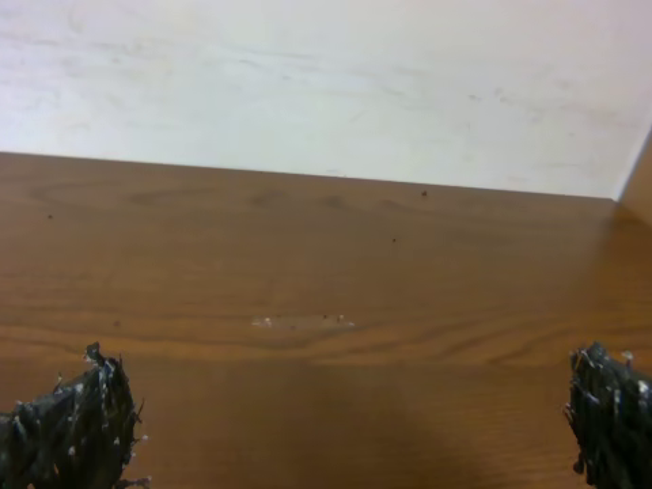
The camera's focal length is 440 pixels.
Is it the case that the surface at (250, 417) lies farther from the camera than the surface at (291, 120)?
no
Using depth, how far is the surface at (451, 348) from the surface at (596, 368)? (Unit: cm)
27.4
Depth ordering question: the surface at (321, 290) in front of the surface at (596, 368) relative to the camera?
no
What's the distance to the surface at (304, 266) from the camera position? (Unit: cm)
42.6
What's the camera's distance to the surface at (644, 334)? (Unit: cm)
38.9
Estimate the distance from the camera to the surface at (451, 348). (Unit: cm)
35.1
